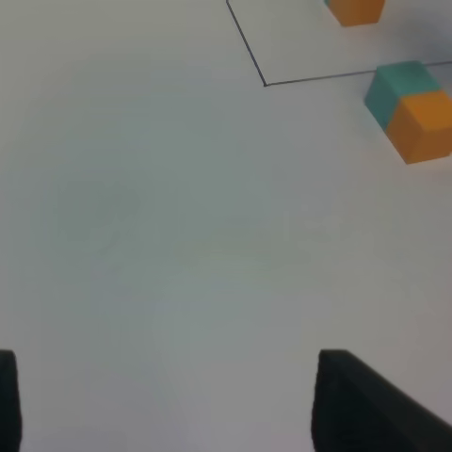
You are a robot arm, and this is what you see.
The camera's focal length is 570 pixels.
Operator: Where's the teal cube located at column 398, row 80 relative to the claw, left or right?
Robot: Right
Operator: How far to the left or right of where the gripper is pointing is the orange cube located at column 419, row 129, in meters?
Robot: Right by 0.208 m
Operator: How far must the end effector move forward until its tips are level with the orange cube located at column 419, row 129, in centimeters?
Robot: Approximately 34.9 cm
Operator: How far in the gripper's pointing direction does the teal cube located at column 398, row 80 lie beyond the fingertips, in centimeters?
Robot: Approximately 39.6 cm
